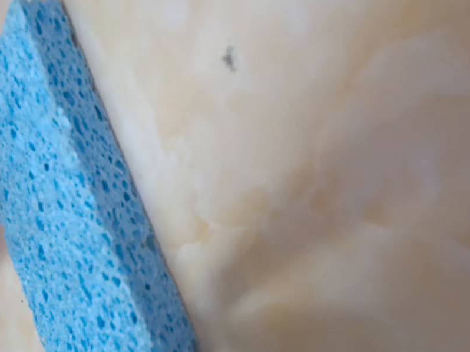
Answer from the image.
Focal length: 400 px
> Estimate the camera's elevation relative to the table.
About 7.0 cm
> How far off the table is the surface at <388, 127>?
About 0.0 cm
